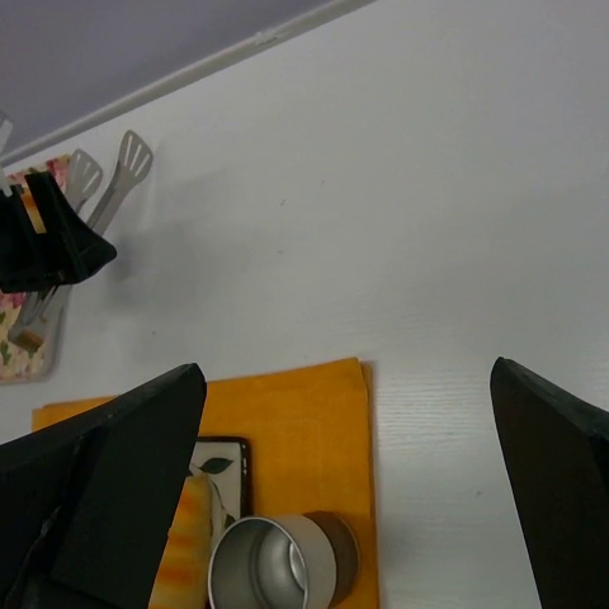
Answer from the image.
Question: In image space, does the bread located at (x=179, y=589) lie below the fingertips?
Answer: Yes

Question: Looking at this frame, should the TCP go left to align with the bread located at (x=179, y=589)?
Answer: Yes

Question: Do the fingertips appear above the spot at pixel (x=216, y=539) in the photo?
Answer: Yes

